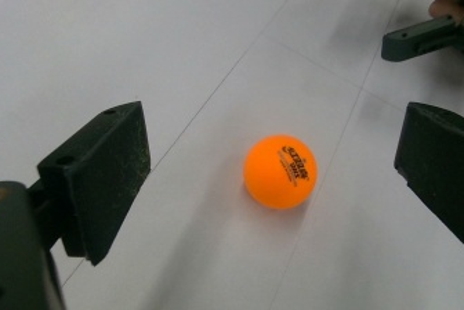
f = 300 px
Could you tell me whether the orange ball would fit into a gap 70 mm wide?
yes
